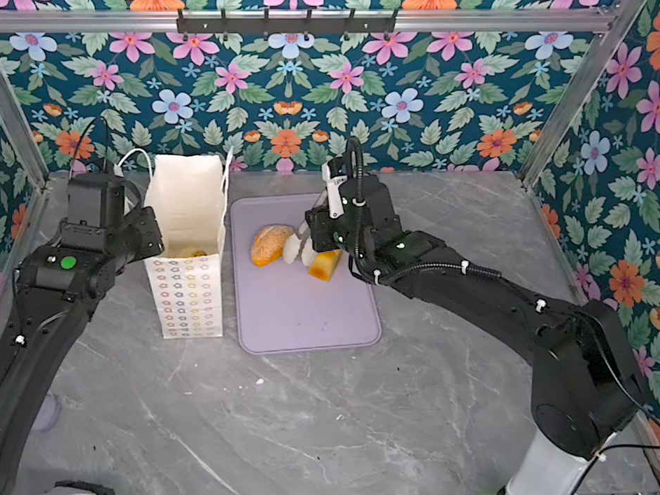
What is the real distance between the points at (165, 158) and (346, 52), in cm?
42.6
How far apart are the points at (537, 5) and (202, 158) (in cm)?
67.6
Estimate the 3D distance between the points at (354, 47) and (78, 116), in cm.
61.6
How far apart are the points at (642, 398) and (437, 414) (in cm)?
41.7
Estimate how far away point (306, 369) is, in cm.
92.9
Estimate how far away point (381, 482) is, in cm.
81.6
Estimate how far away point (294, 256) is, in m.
0.987
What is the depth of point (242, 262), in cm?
107.9
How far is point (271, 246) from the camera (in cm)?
103.5
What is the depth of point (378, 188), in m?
0.679
